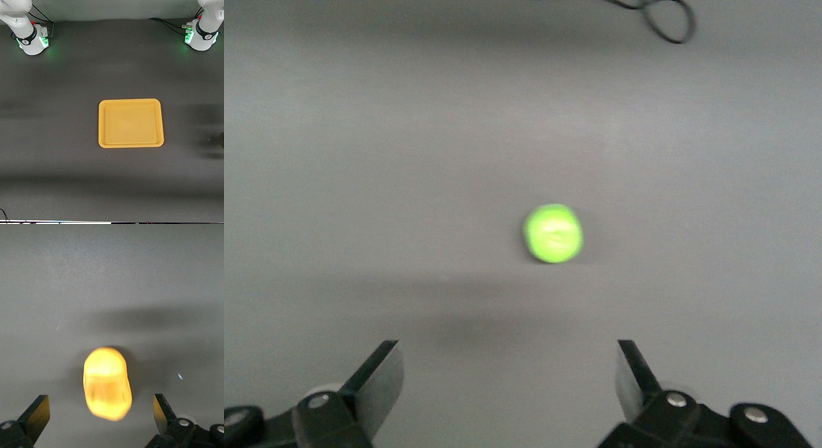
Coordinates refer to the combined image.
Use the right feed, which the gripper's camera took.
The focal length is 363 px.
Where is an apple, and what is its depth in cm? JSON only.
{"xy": [552, 233], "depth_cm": 43.3}
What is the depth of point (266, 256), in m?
0.50
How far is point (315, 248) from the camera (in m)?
0.50
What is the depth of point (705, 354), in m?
0.52
